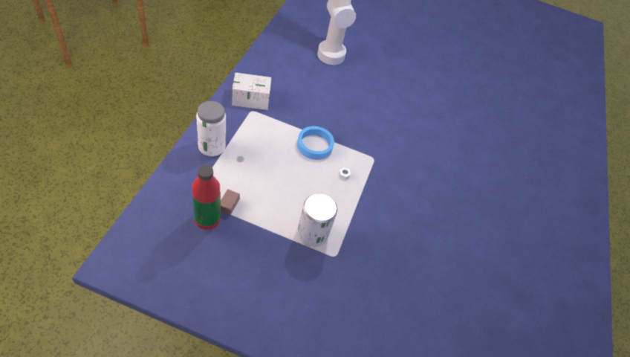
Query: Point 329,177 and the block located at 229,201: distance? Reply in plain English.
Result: A straight line from point 329,177 to the block located at 229,201 would be 26.4 centimeters long.
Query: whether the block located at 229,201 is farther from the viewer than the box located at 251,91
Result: No.
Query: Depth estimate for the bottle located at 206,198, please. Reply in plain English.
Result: The bottle located at 206,198 is at a depth of 97.4 centimeters.
